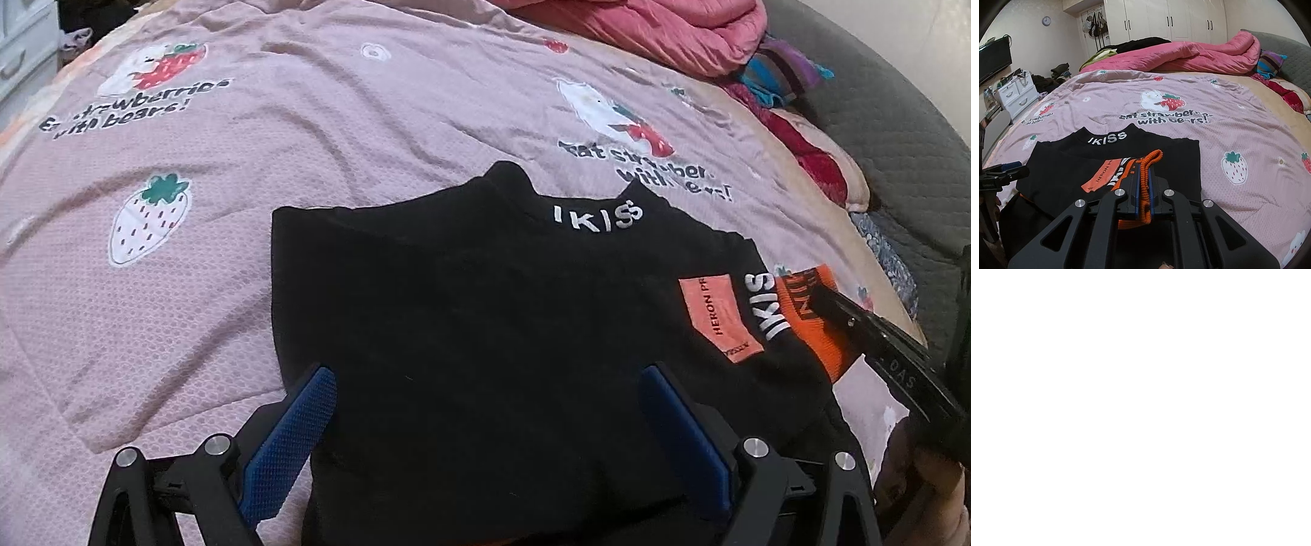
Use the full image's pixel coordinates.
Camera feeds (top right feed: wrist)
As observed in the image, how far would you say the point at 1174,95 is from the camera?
42.3 centimetres

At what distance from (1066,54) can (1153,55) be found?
255.0 cm

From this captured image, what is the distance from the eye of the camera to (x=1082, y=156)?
0.242 metres

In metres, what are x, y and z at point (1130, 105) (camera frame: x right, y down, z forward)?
(-0.044, -0.098, 0.402)

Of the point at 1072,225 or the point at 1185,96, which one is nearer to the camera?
the point at 1072,225

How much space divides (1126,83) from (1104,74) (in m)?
0.151

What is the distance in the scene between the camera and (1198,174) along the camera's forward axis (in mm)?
179

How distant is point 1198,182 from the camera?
0.169 m

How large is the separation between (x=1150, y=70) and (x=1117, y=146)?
0.620 metres

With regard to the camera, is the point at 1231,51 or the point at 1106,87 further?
the point at 1231,51

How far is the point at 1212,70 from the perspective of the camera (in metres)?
0.706

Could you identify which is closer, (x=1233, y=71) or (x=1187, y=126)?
(x=1187, y=126)

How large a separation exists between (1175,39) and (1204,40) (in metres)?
0.601

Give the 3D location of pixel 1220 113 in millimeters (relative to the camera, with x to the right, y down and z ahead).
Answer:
(218, -65, 314)

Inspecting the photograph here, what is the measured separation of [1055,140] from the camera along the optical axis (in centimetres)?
30.5

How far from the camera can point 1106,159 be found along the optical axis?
232mm

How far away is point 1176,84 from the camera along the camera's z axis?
19.79 inches
